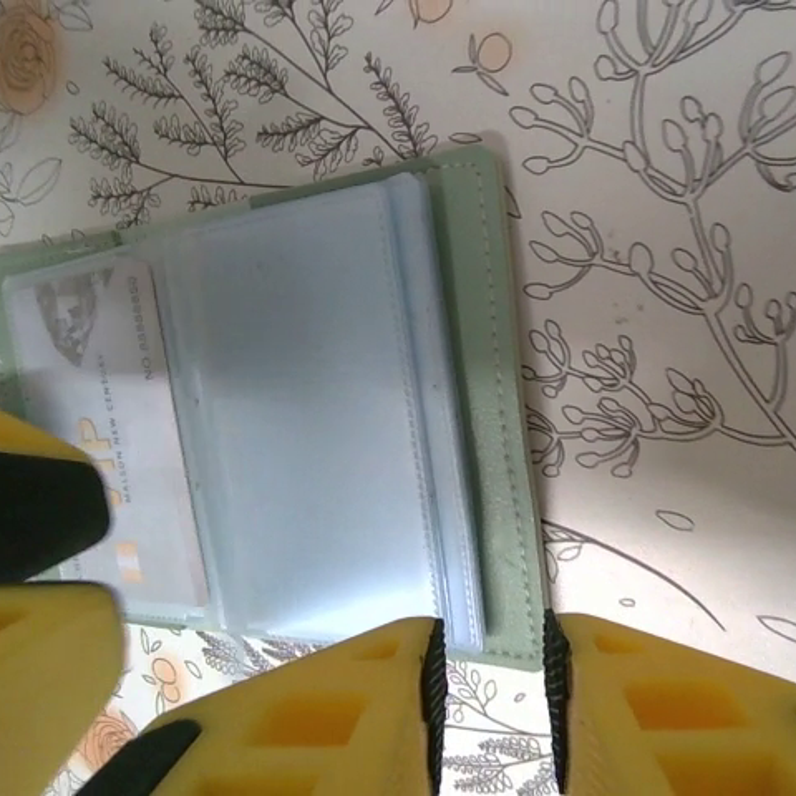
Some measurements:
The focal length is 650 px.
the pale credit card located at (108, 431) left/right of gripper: left
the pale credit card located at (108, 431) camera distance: 16.6 centimeters
